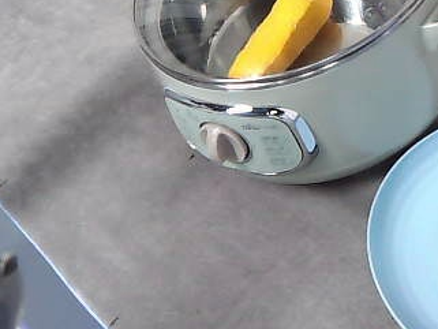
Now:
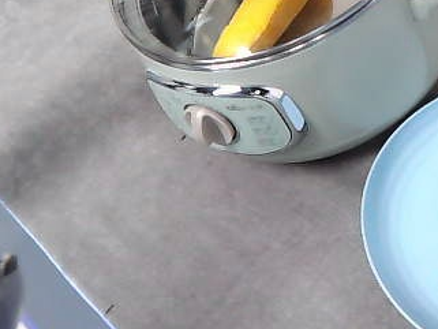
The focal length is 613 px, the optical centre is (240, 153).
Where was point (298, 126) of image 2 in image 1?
[309, 147]
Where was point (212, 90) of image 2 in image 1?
[226, 109]
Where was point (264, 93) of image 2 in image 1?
[279, 114]
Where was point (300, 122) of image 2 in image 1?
[312, 143]
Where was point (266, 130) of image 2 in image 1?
[279, 150]
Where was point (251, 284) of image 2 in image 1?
[256, 301]
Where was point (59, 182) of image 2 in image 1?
[66, 195]
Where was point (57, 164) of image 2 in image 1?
[66, 178]
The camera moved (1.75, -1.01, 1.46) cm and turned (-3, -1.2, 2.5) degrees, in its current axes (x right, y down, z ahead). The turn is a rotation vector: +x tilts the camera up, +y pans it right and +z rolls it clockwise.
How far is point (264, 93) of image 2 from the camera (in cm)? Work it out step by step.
In image 1: (279, 114)
Lens distortion: small
Corrected for the turn = (279, 114) rotated by (3, 1.2, -2.5) degrees = (290, 80)
Parallax in x = 290 - 264 = 26 px
Pixels from centre = 290 - 240 = 50 px
Depth = (focal length * move right - pixels from centre * move ahead) / parallax = (613 * 1.75 - 50 * 1.46) / 26 = (1072.75 - 73) / 26 = 999.75 / 26 = 38.5 cm
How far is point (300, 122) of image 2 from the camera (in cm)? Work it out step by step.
In image 1: (312, 143)
Lens distortion: small
Corrected for the turn = (312, 143) rotated by (3, 1.2, -2.5) degrees = (324, 107)
Parallax in x = 324 - 300 = 24 px
Pixels from centre = 324 - 240 = 84 px
Depth = (focal length * move right - pixels from centre * move ahead) / parallax = (613 * 1.75 - 84 * 1.46) / 24 = (1072.75 - 122.64) / 24 = 950.11 / 24 = 39.6 cm
